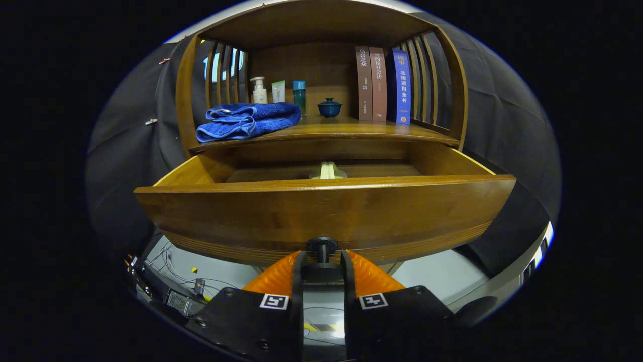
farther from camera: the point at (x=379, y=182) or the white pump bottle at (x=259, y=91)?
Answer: The white pump bottle at (x=259, y=91)
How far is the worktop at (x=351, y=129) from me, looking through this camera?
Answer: 26.2 centimeters
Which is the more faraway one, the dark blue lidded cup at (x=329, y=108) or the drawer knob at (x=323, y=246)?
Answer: The dark blue lidded cup
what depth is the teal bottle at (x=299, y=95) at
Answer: 40.3 centimeters
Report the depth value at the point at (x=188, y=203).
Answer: 11.9 centimeters
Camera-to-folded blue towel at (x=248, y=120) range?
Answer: 23.7 centimeters
